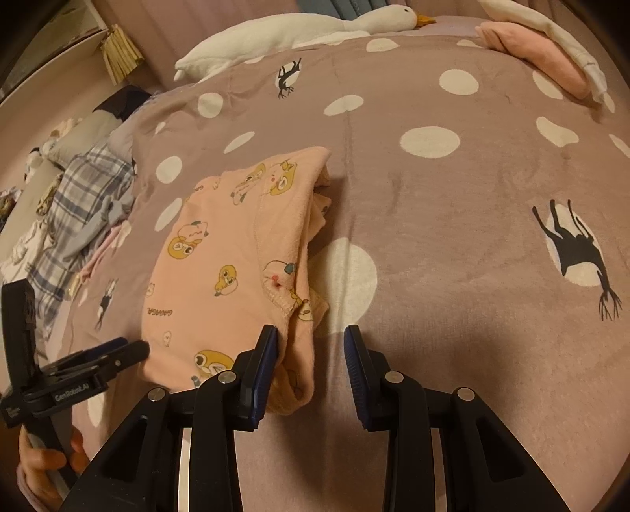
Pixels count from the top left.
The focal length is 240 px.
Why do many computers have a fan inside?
A fan moves air through the computer to carry heat away from parts such as the processor.
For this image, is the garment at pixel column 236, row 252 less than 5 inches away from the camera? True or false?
False.
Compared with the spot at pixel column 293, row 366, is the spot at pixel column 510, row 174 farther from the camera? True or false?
True.
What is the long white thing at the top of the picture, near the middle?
A plush goose or duck
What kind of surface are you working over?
I'm working over a bed with a spotted, deer-patterned cover.
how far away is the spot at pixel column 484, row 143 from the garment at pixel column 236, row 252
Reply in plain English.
A straight line from the garment at pixel column 236, row 252 to the spot at pixel column 484, row 143 would be 9.8 inches long.
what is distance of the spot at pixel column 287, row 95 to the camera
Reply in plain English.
Seen from the camera, the spot at pixel column 287, row 95 lies at a depth of 15.4 inches.
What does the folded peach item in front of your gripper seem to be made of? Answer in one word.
Fabric
